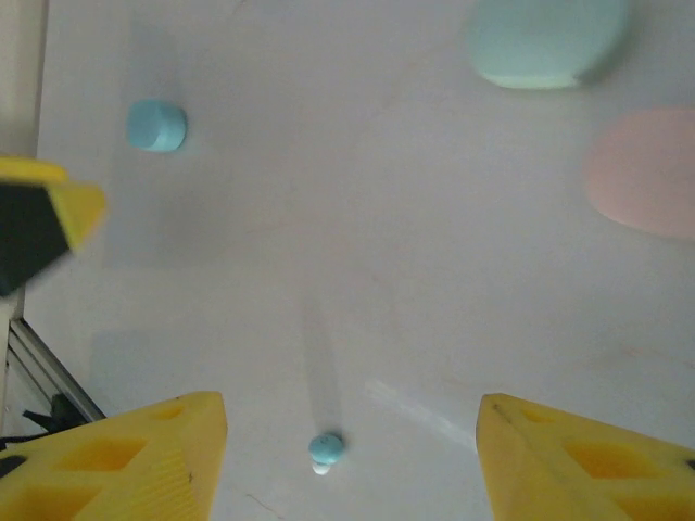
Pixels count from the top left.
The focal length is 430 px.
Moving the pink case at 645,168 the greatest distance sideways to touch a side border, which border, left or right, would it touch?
Left.
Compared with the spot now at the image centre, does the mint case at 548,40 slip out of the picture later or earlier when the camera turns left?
Earlier.
